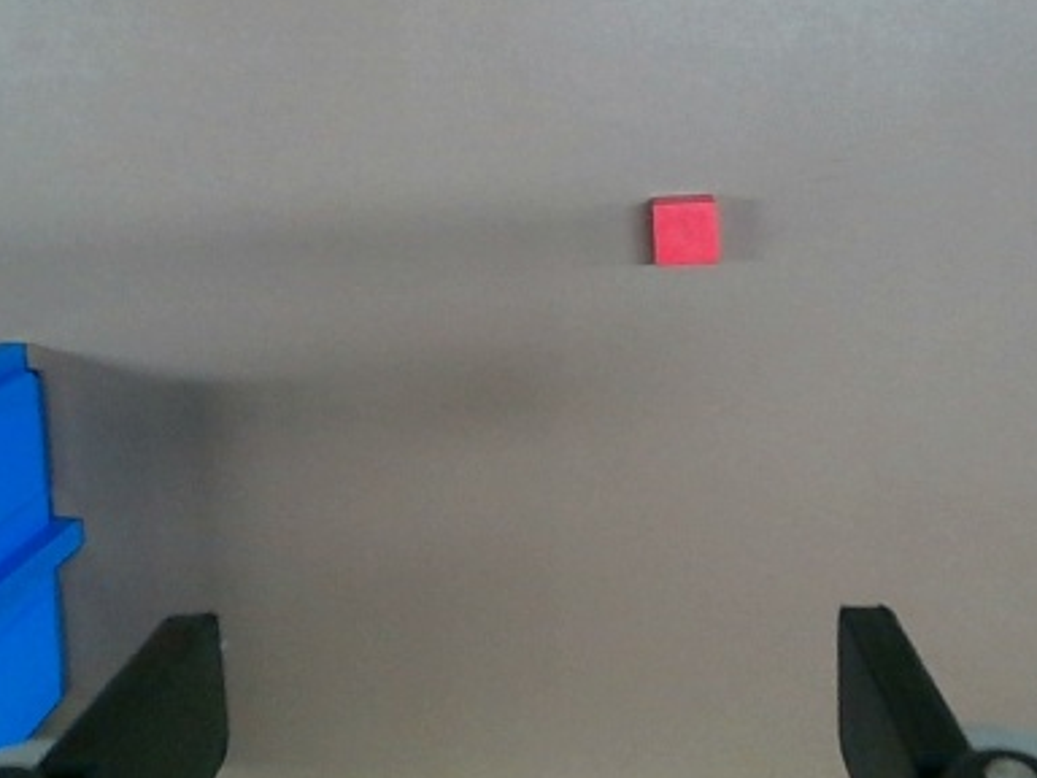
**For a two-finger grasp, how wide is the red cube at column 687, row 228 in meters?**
0.038

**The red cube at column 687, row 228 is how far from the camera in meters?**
0.584

